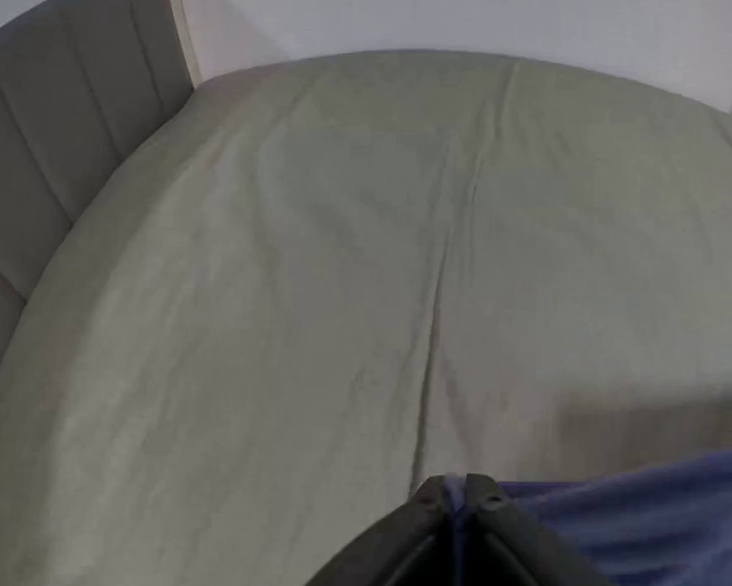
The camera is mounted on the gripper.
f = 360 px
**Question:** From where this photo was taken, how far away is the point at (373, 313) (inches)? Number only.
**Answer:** 10.7

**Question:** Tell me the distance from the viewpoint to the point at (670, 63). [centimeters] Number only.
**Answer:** 53.0

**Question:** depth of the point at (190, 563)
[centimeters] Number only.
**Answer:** 17.9

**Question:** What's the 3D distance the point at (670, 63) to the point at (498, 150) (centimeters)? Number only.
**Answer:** 66.4

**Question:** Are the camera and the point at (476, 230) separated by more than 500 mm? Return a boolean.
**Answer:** false

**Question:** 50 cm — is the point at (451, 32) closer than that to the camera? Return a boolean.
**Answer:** false

